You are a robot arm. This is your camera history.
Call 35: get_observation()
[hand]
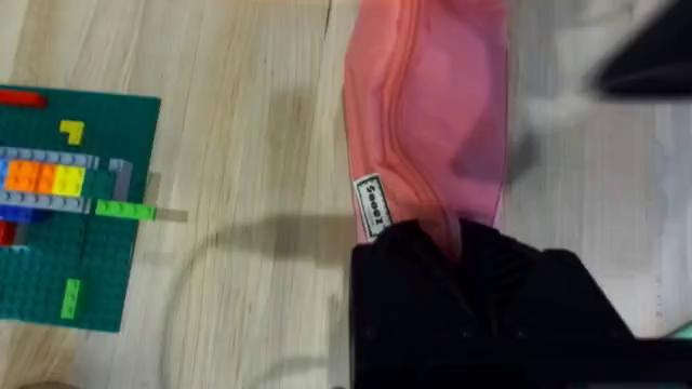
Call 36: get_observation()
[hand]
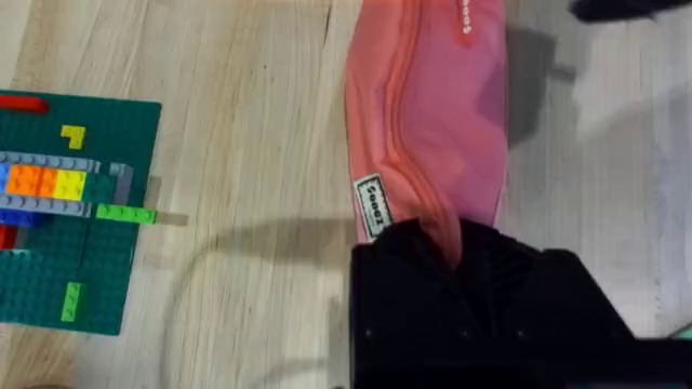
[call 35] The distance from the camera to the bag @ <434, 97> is 7.7 inches.
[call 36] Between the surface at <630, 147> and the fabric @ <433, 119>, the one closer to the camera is the fabric @ <433, 119>.
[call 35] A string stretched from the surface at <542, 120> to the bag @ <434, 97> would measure 4.5 inches.
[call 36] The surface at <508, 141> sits 10.5 inches from the camera.
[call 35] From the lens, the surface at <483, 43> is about 7.8 inches away.
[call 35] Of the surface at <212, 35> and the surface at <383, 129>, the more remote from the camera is the surface at <212, 35>.
